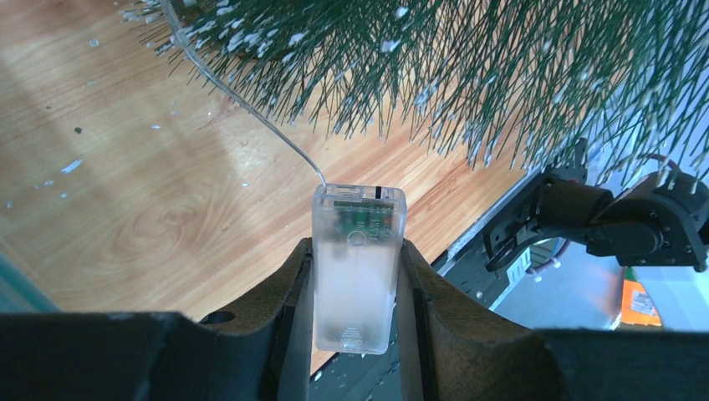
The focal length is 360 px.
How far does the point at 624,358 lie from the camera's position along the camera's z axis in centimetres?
3.2

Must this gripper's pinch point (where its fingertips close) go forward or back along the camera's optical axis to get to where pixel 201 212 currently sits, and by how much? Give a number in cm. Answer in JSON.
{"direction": "forward", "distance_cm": 4.8}

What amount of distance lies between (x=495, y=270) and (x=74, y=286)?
359 millimetres

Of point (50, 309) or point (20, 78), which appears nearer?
point (20, 78)

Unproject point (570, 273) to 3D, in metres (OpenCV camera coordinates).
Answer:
(0.316, 0.105, 0.541)

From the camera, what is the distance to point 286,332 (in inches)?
3.06

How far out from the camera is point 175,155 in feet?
0.598

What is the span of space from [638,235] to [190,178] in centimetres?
34.8

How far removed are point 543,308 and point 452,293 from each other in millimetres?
499

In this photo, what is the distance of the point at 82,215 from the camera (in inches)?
6.51

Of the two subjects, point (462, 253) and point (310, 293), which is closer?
point (310, 293)

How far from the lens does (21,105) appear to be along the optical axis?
0.143 metres

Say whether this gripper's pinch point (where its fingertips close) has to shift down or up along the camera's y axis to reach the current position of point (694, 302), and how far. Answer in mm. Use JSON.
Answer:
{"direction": "down", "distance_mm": 67}

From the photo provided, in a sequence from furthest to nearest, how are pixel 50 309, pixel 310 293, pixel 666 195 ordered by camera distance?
1. pixel 666 195
2. pixel 50 309
3. pixel 310 293

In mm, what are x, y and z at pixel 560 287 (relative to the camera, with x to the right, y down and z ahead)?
(296, 124, 531)

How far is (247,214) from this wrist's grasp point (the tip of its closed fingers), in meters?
0.093

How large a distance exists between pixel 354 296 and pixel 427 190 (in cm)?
17.9

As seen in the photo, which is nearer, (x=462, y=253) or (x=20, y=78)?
(x=20, y=78)

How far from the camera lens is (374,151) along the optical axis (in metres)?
0.259

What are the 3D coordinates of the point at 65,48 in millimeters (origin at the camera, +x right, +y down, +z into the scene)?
(-121, -64, 147)

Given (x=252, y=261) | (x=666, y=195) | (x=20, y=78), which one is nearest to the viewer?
(x=20, y=78)

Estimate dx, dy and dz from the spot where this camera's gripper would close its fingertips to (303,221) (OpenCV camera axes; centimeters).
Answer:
(-3.7, -0.6, 8.9)

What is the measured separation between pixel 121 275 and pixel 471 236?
29.3 centimetres

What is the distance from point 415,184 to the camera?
0.293 m

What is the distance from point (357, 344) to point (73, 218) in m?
0.141

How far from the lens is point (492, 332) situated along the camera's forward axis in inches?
2.47

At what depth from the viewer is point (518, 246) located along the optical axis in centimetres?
40.3
